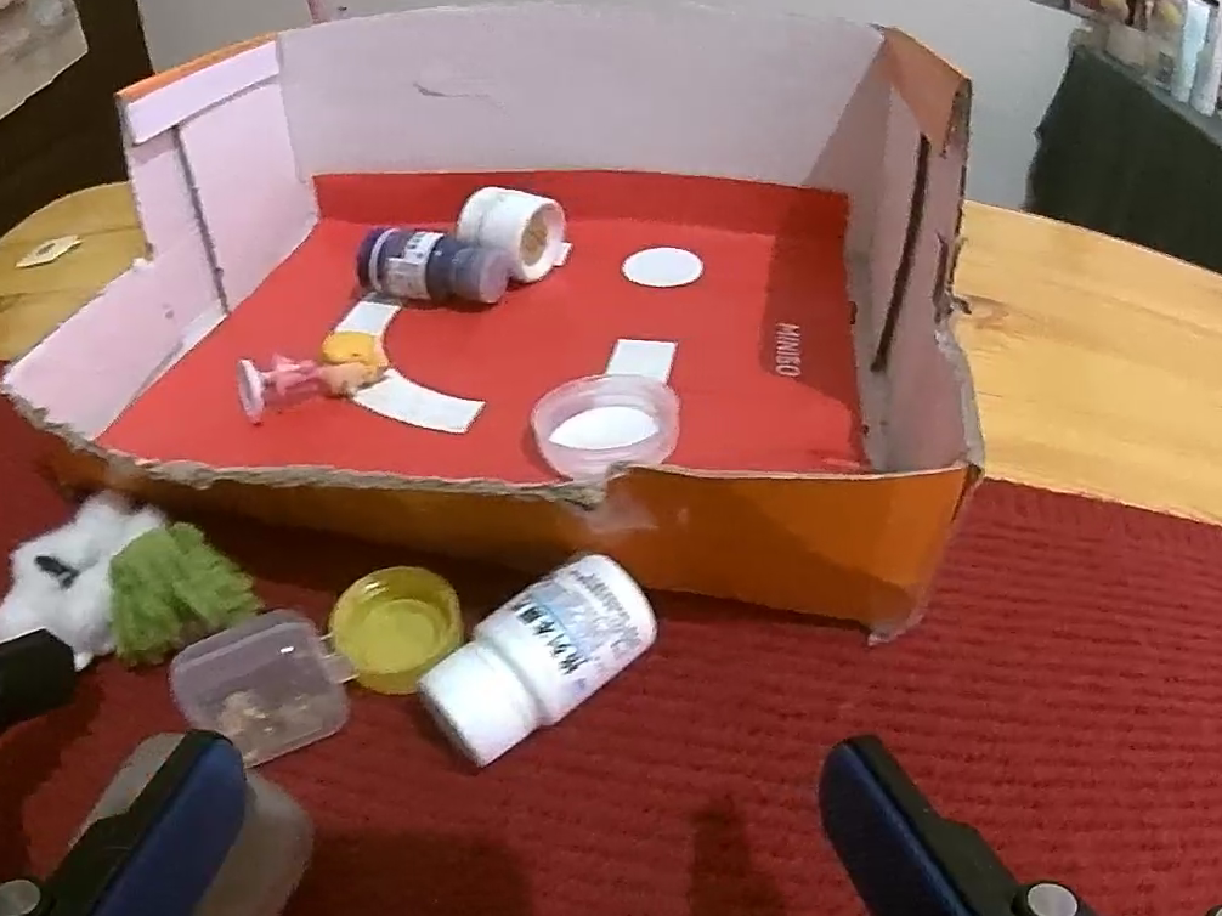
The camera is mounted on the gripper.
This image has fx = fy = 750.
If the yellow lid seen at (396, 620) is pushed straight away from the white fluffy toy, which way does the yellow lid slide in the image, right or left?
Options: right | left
right
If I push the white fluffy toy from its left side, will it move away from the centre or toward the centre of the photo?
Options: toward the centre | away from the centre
toward the centre
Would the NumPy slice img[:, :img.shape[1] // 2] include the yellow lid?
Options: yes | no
yes
